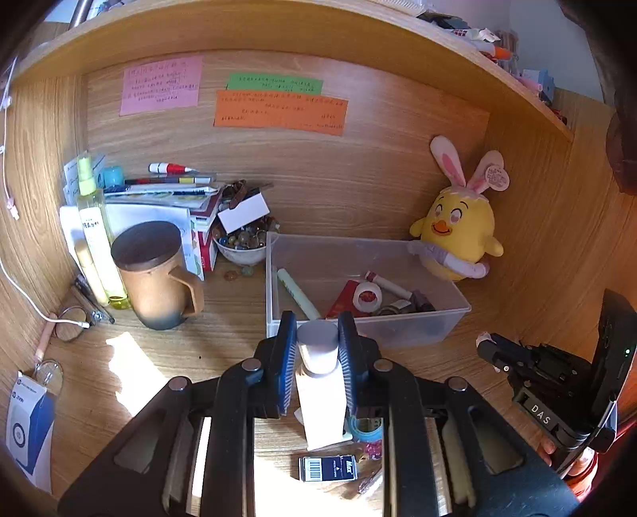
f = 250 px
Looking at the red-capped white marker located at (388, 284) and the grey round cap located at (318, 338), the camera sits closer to the grey round cap.
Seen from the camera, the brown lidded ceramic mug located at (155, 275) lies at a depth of 0.213 m.
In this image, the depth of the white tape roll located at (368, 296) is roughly 0.331 m.
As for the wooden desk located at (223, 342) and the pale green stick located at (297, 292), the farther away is the pale green stick.
